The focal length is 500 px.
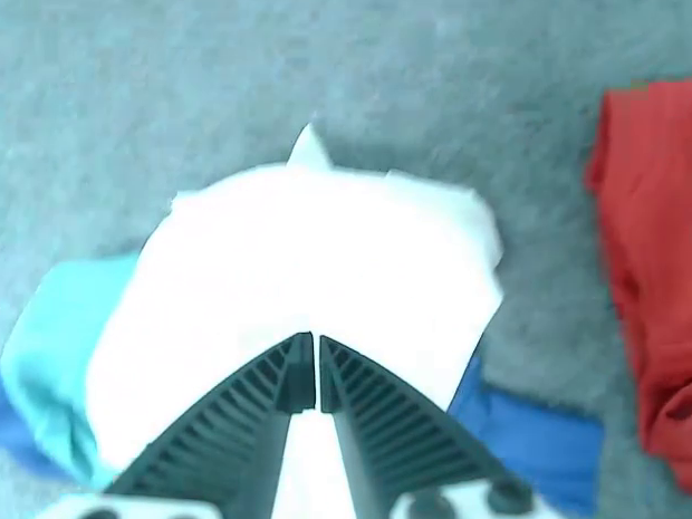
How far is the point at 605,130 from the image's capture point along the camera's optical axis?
0.854 ft

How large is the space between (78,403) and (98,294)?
0.179 ft

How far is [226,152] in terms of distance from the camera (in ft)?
0.981

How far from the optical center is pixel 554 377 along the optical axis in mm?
265

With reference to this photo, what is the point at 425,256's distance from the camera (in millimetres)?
226

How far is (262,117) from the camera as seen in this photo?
0.295 meters

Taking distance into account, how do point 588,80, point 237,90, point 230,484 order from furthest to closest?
point 237,90, point 588,80, point 230,484

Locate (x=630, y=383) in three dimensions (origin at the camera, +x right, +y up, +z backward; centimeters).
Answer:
(14.5, -6.3, -25.9)

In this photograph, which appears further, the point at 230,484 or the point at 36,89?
the point at 36,89

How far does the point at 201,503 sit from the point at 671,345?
0.795 feet

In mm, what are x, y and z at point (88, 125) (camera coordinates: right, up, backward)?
(-161, 84, -315)

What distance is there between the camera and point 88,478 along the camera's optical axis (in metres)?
0.262

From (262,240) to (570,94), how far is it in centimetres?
17.9

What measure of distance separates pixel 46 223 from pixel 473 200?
26.3cm

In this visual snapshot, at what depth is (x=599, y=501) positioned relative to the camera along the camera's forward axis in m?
0.260

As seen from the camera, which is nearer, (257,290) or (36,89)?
(257,290)

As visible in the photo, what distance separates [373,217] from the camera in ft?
0.738

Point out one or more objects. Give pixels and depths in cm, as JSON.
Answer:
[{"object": "pale turquoise cloth", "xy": [49, 351], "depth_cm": 24.6}]
